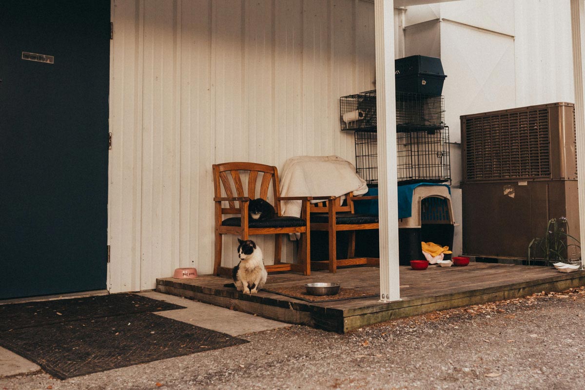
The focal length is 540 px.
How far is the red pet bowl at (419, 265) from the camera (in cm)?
476.2
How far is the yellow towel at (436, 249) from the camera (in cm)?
522.1
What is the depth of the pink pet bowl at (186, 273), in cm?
452.3
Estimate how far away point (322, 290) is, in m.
3.36
